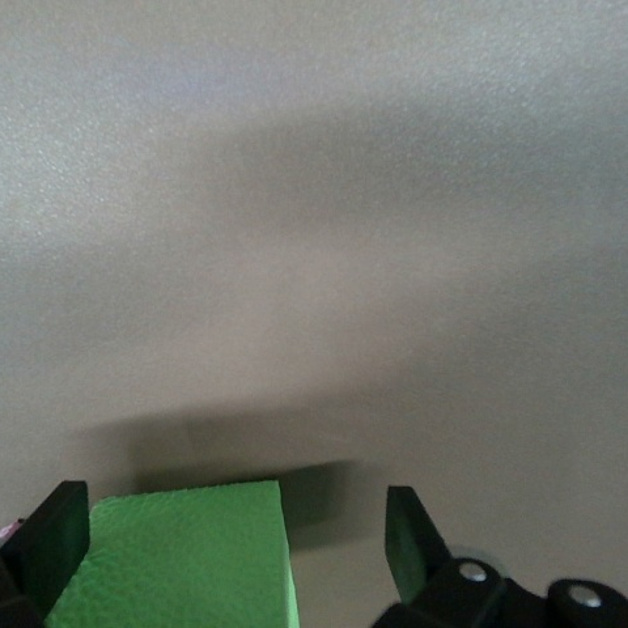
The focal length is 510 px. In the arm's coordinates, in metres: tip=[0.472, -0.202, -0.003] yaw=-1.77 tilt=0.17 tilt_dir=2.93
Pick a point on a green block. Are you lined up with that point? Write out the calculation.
Green block: pixel (194, 556)
Where the gripper would land: (238, 503)
Gap right in the image ≈ -0.010 m
Gap up in the image ≈ 0.008 m, ignoring height (the point only appears below the landing spot because of the viewpoint)
Image right, in the arm's axes = (cos(yaw), sin(yaw)) = (cos(-1.77), sin(-1.77)) = (-0.198, -0.980)
Image up, in the arm's axes = (-sin(yaw), cos(yaw)) = (0.980, -0.198)
Move = gap right * image right + gap up * image up = -0.010 * (-0.198, -0.980) + 0.008 * (0.980, -0.198) = (0.010, 0.008) m
Goal = tip + move = (0.472, -0.202) + (0.010, 0.008) = (0.482, -0.194) m
Length of the move = sqrt(0.010^2 + 0.008^2) = 0.013 m
Lined up (within 0.02 m)? 0.013 < 0.02, so yes
